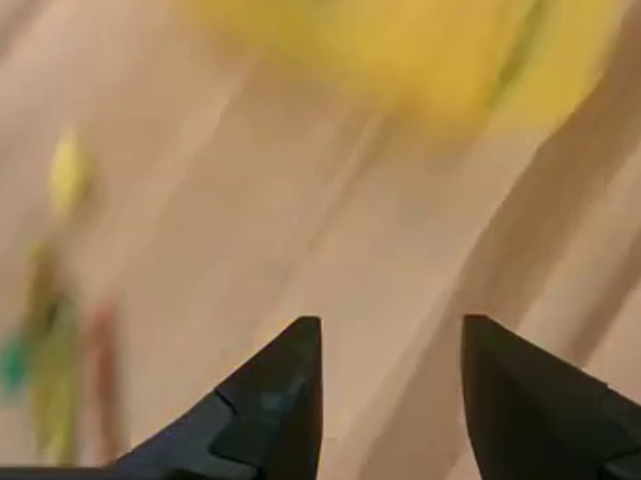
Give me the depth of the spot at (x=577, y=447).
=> 6.2 centimeters
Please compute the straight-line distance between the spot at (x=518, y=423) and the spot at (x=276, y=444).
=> 3.4 centimeters
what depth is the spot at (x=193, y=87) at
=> 26.6 centimeters
